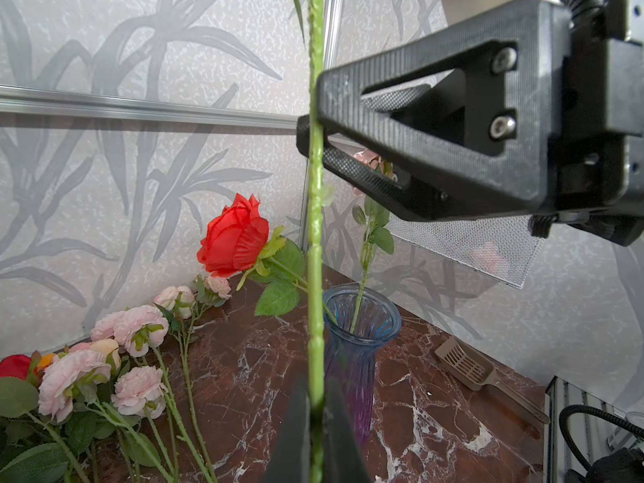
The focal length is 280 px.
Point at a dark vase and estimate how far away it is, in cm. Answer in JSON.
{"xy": [351, 348], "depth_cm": 31.8}
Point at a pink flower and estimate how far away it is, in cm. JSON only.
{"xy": [138, 398], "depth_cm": 38.3}
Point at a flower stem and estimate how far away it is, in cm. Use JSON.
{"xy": [50, 430], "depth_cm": 32.0}
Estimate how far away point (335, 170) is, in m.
0.131
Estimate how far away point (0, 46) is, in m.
0.356
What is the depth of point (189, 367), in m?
0.492
